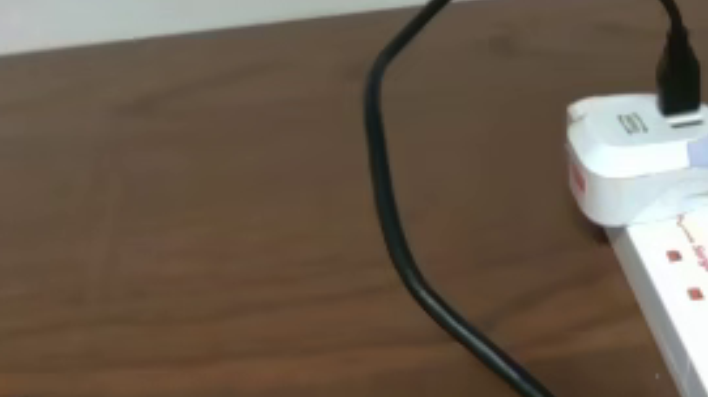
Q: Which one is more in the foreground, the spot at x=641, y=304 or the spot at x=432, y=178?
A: the spot at x=641, y=304
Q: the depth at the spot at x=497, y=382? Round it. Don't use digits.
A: thirty centimetres
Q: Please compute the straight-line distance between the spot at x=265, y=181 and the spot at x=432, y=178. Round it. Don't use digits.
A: eight centimetres
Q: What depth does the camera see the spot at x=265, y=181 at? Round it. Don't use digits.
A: forty-three centimetres
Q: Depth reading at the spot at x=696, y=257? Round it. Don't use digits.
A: thirty centimetres
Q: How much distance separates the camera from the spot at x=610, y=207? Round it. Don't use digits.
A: thirty-three centimetres
